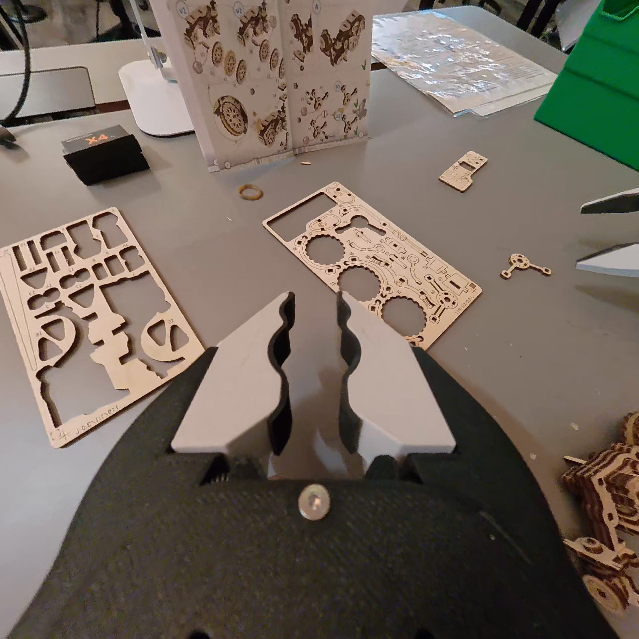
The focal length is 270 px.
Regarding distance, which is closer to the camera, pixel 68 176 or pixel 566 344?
pixel 566 344

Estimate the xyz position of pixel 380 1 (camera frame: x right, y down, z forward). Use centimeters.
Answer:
(41.2, -215.6, 181.8)

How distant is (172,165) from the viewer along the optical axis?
10.17 inches

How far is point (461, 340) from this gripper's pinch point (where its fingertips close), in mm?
113

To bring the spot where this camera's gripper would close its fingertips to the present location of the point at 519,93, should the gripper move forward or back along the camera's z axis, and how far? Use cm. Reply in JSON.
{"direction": "forward", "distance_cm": 21.2}

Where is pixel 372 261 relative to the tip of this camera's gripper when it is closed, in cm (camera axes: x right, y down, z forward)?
(4.3, -3.3, 6.5)

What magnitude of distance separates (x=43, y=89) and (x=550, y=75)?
0.663 meters

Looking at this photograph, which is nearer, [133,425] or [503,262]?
[133,425]

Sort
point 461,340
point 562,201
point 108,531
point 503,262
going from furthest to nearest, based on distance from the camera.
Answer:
point 562,201 → point 503,262 → point 461,340 → point 108,531

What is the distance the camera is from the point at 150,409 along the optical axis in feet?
0.236

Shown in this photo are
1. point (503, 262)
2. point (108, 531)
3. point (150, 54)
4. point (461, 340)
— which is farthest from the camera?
point (150, 54)

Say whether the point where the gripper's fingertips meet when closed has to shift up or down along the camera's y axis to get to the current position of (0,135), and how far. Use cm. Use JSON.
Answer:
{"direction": "up", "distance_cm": 15.4}

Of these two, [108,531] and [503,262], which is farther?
[503,262]

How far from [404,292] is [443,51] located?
46.3cm

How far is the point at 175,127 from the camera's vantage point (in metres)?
0.280

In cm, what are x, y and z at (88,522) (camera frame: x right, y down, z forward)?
(-4.4, 3.8, 5.1)

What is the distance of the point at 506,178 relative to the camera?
0.280 meters

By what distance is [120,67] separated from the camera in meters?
0.335

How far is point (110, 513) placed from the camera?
5.2 centimetres

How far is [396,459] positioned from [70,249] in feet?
0.863

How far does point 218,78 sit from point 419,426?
0.892ft

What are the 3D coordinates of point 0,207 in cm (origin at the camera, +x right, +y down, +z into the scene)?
(-26.3, -9.2, 22.1)

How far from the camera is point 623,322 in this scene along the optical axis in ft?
0.677

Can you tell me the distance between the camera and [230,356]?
0.090 m

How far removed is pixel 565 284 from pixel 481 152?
17.8 centimetres

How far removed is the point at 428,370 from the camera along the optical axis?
0.085 meters

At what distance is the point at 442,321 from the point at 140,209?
0.866ft
